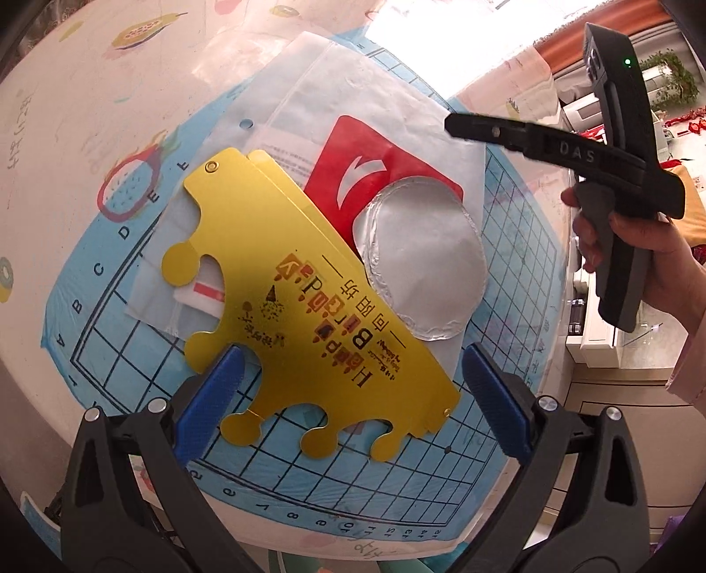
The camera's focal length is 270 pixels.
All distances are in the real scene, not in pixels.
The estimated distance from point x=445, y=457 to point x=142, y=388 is 14.5 cm.
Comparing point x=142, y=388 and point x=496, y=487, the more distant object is point x=496, y=487.
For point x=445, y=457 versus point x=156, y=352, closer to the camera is point x=156, y=352.
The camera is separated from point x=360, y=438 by 10.1 cm.
